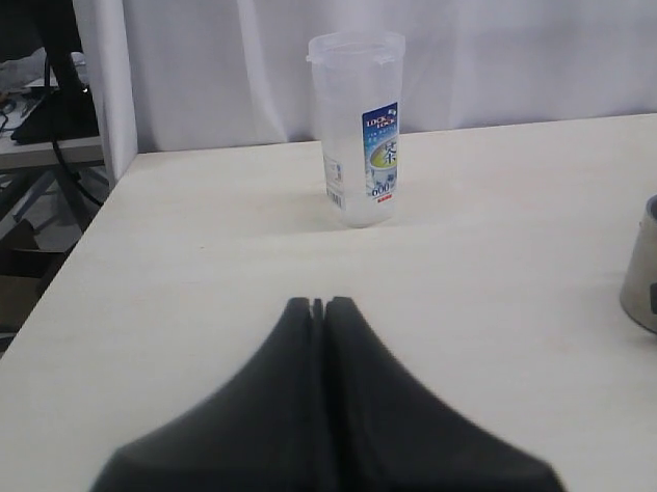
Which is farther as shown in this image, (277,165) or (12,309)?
(12,309)

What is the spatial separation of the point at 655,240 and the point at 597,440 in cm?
13.3

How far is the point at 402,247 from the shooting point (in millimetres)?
464

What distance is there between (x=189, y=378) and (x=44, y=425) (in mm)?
92

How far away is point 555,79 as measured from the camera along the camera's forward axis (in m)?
0.648

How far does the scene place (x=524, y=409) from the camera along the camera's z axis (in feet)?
1.043

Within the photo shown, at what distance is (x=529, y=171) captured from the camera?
22.24 inches

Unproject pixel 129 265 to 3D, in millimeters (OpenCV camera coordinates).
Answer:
(-183, 17, 475)

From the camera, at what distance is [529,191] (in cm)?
52.9

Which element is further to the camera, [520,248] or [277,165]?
[277,165]

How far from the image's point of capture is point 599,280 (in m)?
0.409

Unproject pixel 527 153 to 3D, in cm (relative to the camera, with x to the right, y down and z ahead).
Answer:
(23.4, -11.0, 60.1)

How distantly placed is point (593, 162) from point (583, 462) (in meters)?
0.385

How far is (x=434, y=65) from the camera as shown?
629 mm

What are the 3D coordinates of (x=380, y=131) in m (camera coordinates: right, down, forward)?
(0.046, -0.100, 0.441)

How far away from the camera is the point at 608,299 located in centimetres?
39.1

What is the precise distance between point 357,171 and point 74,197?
21.22 inches

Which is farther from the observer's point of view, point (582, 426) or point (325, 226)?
point (325, 226)

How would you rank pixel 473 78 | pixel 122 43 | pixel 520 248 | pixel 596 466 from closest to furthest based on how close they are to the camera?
pixel 596 466 → pixel 520 248 → pixel 122 43 → pixel 473 78

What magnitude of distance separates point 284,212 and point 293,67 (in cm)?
20.5

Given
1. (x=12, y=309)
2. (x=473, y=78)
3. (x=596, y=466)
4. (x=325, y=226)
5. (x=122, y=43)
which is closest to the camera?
(x=596, y=466)

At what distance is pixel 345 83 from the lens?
41.2 centimetres

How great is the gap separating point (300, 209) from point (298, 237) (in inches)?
2.08
